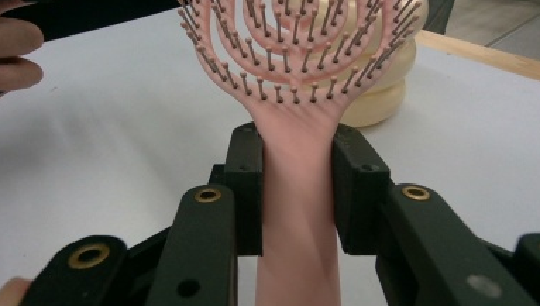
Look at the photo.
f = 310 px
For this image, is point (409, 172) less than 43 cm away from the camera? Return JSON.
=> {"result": true}
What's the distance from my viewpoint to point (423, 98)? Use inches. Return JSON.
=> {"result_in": 11.5}
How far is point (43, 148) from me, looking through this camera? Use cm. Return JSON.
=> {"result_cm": 25.9}
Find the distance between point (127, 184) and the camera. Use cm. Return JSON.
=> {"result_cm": 22.4}
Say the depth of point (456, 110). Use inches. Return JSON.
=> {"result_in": 10.8}
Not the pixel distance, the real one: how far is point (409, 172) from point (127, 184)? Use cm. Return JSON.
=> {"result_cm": 20.5}
